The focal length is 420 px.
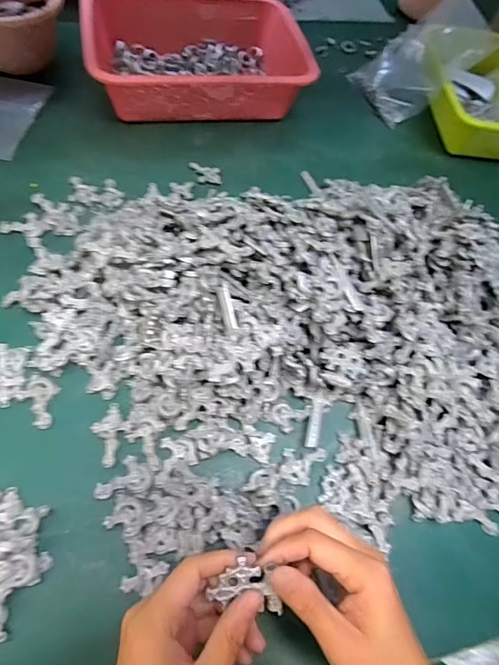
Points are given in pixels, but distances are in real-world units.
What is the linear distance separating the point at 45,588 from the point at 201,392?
183mm

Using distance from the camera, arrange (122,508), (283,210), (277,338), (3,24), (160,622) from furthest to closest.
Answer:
(3,24) → (283,210) → (277,338) → (122,508) → (160,622)

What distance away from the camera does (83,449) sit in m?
0.352

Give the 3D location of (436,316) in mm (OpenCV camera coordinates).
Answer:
(177, -16, 399)

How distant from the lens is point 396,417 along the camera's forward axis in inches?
14.95

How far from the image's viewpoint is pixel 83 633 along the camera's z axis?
0.985ft

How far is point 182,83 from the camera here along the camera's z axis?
23.63 inches

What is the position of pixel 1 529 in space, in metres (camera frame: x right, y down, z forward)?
(-0.184, 0.147, 0.309)

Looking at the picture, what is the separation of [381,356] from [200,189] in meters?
0.304

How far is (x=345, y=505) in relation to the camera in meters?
0.349

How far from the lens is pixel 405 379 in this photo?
0.396 metres

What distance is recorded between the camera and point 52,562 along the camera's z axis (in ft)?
1.020

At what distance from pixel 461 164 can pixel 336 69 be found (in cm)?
28.1

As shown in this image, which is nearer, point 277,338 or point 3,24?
point 277,338

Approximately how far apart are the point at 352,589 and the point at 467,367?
0.799ft

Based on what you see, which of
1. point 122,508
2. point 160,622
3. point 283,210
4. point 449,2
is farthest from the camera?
point 449,2

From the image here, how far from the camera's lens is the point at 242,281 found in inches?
16.64

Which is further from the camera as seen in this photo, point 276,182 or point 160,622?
point 276,182

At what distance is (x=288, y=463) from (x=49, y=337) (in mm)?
241

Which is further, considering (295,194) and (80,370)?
(295,194)

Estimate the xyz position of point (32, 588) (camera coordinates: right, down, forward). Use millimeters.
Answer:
(-157, 185, 303)

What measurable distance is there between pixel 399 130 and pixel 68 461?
2.154 ft

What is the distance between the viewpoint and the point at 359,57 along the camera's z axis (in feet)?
2.512
